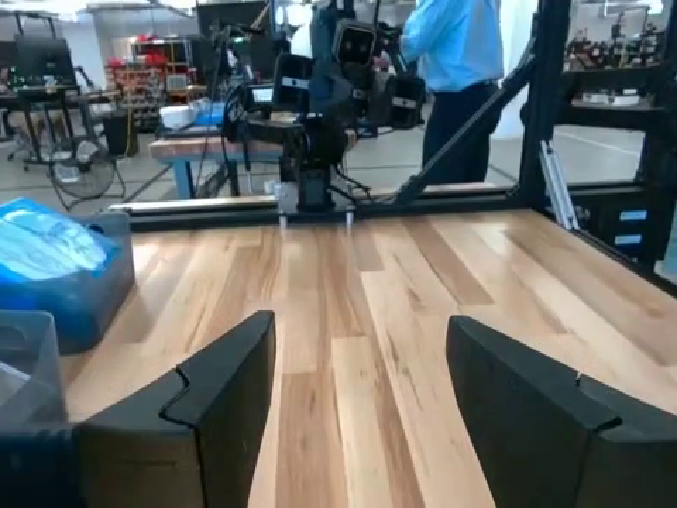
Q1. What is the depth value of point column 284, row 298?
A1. 50.6 centimeters.

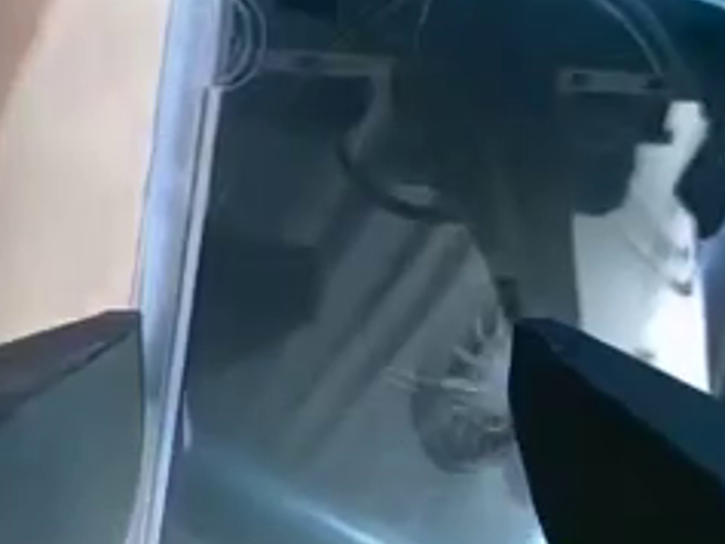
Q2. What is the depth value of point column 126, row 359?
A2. 9.9 centimeters.

